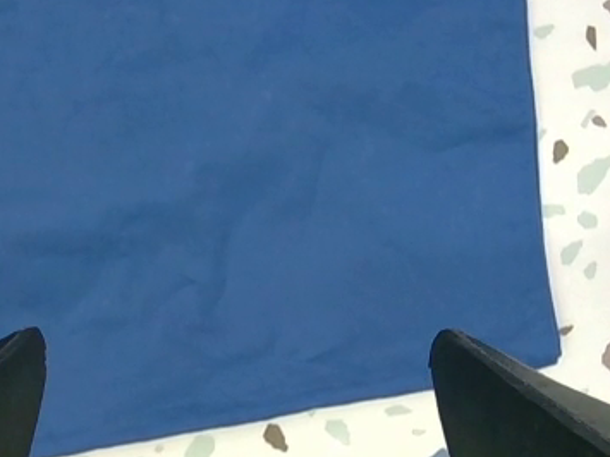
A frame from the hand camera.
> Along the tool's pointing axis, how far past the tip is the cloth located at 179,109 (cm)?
Around 20.5 centimetres forward.
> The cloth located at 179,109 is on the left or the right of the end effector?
left
